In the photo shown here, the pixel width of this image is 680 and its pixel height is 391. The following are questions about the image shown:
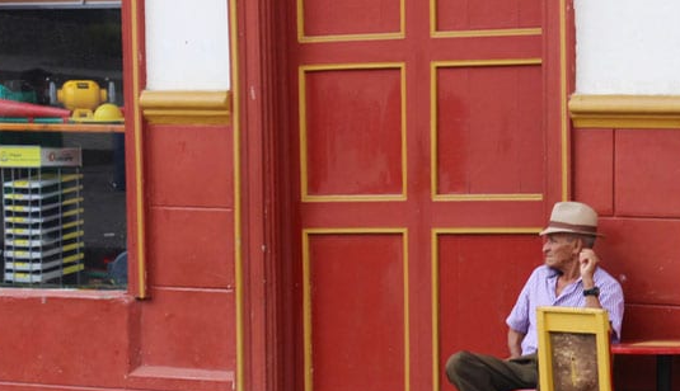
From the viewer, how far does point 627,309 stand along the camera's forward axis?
8.58 metres

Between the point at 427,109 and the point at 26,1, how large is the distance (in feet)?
7.72

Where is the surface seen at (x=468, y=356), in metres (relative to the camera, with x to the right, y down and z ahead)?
(0.56, 0.70, 8.31)

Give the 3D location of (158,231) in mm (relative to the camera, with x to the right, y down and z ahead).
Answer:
(-909, 181, 9641)

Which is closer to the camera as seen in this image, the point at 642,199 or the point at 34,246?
the point at 642,199

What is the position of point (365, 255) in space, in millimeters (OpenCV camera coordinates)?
(124, 294, 9371)

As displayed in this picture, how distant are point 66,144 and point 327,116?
4.83 feet

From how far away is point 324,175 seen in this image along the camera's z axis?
372 inches

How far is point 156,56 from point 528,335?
2.37m

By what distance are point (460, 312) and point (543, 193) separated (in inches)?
28.7

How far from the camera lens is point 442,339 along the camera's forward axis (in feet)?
30.2

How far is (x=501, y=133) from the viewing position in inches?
355

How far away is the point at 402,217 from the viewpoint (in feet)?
30.3

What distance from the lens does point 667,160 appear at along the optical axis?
8.44 metres

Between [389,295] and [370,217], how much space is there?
388mm

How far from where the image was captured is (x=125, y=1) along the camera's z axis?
9.62m

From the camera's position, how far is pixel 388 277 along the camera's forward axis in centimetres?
933

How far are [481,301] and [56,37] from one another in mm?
2669

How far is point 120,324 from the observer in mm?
9677
